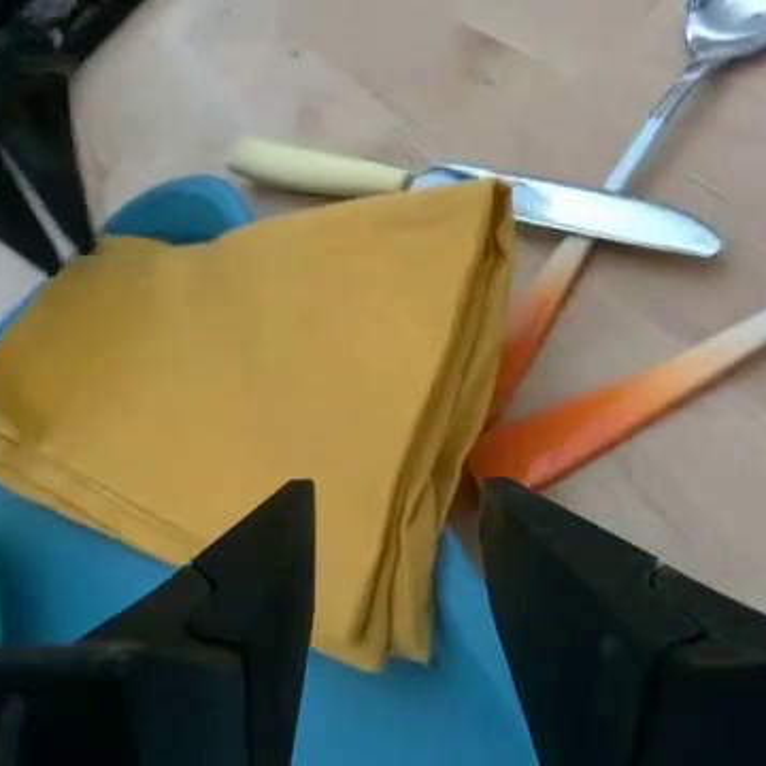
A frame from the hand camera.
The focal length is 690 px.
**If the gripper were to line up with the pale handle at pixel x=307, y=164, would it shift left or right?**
left

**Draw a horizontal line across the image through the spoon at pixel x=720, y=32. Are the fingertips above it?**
no

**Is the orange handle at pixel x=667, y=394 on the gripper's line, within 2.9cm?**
no

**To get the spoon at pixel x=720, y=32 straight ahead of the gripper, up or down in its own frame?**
up

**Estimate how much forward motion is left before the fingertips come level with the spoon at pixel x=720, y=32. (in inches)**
4.9in

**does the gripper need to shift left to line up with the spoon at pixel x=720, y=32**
no

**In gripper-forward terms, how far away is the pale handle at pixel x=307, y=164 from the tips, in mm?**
198mm

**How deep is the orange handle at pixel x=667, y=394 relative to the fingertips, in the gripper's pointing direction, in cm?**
5.8cm

